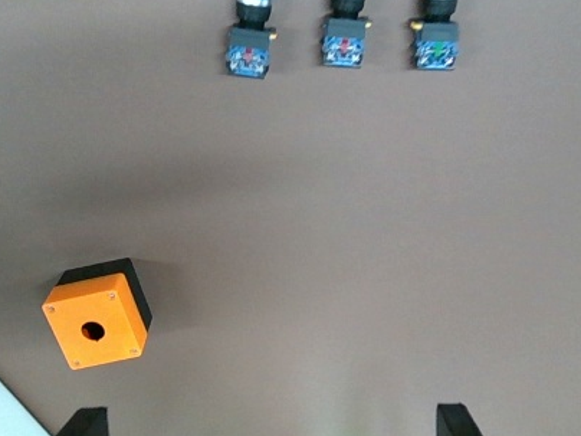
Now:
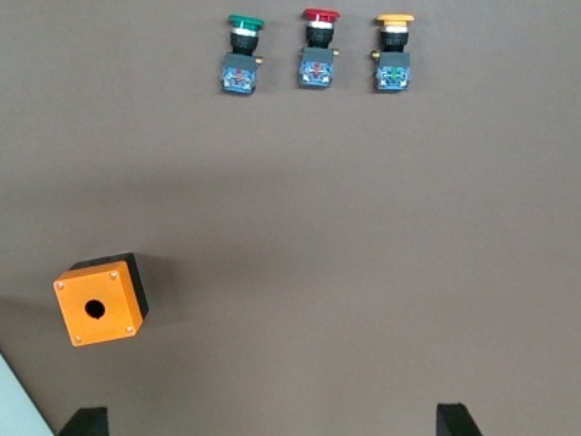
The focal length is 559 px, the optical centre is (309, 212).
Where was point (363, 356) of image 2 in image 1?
[389, 353]
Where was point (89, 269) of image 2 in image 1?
[83, 286]
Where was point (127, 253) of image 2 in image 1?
[123, 260]
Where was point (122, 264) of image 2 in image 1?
[120, 277]
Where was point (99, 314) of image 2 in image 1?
[99, 336]
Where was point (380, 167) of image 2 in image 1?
[415, 156]
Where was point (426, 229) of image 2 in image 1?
[464, 222]
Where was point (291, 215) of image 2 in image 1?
[311, 211]
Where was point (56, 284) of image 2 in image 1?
[45, 306]
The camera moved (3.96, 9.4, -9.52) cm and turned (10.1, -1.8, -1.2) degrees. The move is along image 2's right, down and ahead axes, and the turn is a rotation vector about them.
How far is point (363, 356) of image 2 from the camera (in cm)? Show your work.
Same point in image 1: (389, 353)
Lens distortion: small
Without the rotation = (389, 353) rotated by (-10.1, 1.8, 1.2) degrees = (409, 467)
Shift in y = 467 − 356 = 111 px
Pixels from centre = 467 − 212 = 255 px
Depth = (focal length × move down − pixels from centre × move ahead) / shift = (559 × 9.4 − 255 × (-9.52)) / 111 = (5254.6 − (-2427.6)) / 111 = 7682.2 / 111 = 69.2 cm
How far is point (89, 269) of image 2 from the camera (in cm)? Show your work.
Same point in image 1: (83, 286)
Lens distortion: small
Without the rotation = (83, 286) rotated by (-10.1, 1.8, 1.2) degrees = (92, 383)
Shift in y = 383 − 269 = 114 px
Pixels from centre = 383 − 212 = 171 px
Depth = (focal length × move down − pixels from centre × move ahead) / shift = (559 × 9.4 − 171 × (-9.52)) / 114 = (5254.6 − (-1627.92)) / 114 = 6882.52 / 114 = 60.4 cm
